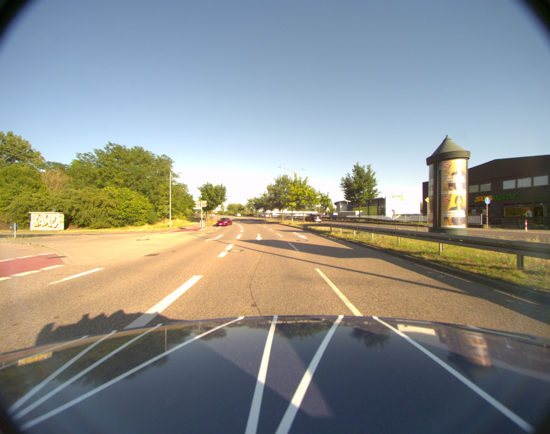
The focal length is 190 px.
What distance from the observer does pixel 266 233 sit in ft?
60.1

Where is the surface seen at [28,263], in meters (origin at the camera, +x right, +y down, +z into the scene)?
(-9.51, 1.69, 7.42)

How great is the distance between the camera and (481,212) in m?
29.6

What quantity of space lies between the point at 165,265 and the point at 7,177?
121 feet

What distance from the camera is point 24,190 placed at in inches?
991

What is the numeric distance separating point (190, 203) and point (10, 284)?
74.2 meters

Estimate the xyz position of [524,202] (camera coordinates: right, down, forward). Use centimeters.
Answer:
(2835, -185, 2201)

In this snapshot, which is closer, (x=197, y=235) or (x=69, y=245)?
(x=69, y=245)

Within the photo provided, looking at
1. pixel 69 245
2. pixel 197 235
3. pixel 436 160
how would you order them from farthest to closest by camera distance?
pixel 197 235
pixel 69 245
pixel 436 160

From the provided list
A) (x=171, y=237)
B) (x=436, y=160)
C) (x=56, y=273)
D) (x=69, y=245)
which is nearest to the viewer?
(x=56, y=273)

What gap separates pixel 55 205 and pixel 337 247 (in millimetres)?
32174

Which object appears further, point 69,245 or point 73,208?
point 73,208

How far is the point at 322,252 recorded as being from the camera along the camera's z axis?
29.3 ft

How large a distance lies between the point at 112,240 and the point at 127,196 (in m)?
15.3

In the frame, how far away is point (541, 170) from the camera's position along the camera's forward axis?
68.5ft

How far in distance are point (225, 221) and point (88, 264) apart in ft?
83.8

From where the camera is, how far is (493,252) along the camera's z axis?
4545 millimetres

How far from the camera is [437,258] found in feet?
21.0

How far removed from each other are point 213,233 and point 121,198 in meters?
16.9

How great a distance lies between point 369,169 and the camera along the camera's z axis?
31247mm

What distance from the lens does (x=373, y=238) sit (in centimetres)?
1041

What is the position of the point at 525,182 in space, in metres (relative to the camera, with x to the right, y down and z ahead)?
(28.49, -4.18, 22.07)
